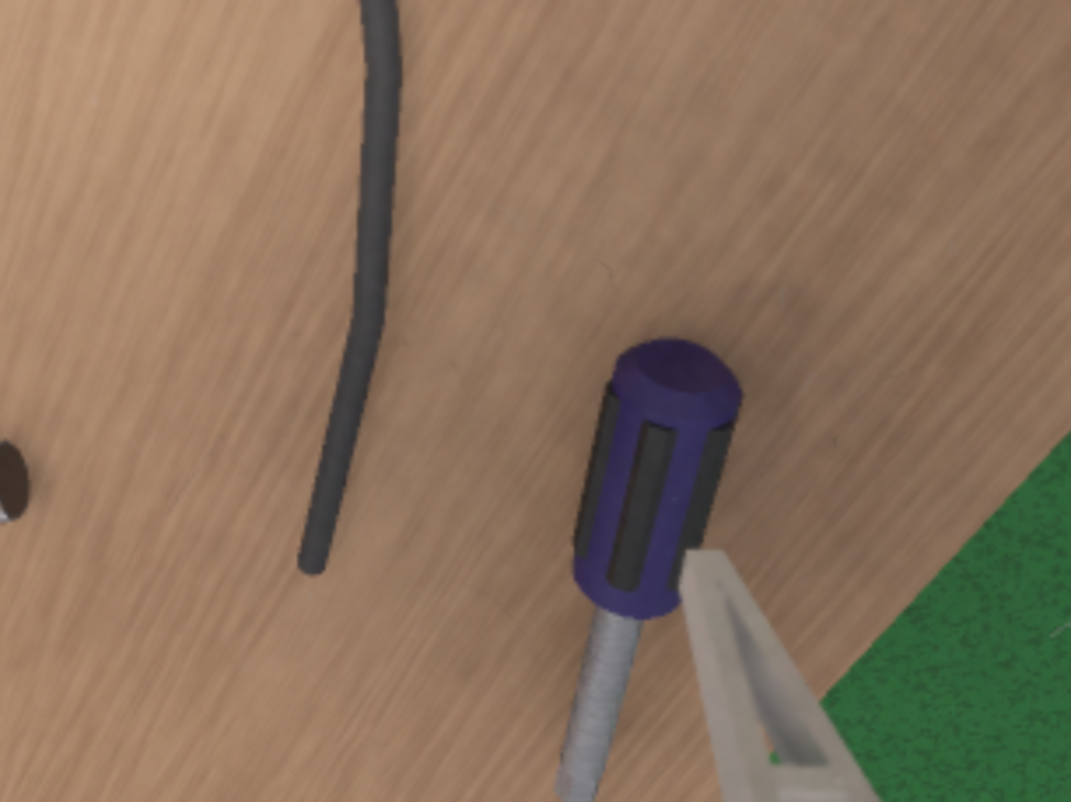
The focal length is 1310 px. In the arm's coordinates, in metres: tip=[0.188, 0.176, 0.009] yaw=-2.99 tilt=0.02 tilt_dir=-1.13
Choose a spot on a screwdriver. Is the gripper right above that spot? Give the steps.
Screwdriver: pixel (642, 527)
Spot straight below the gripper: (323, 80)
Gap right in the image ≈ 0.054 m
Gap up in the image ≈ -0.068 m
Image right, in the arm's axes = (cos(yaw), sin(yaw)) = (cos(-2.99), sin(-2.99)) = (-0.989, -0.151)
Image up, in the arm's axes = (-sin(yaw), cos(yaw)) = (0.151, -0.989)
Move = gap right × image right + gap up × image up = 0.054 × (-0.989, -0.151) + (-0.068) × (0.151, -0.989) = (-0.064, 0.059) m
Goal = tip + move = (0.188, 0.176) + (-0.064, 0.059) = (0.124, 0.235) m
Distance to move = √((-0.064)² + 0.059²) = 0.087 m
Lined up (within 0.02 m)? 0.087 ≥ 0.02, so no
